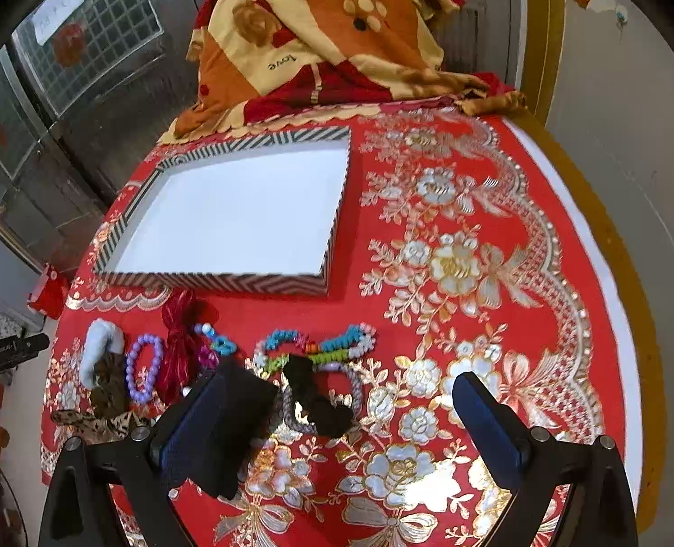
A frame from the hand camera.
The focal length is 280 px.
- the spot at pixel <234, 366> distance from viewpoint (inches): 7.5
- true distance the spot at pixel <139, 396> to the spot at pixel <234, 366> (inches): 4.9
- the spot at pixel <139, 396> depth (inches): 7.8
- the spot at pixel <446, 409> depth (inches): 6.8
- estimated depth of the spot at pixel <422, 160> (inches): 12.8
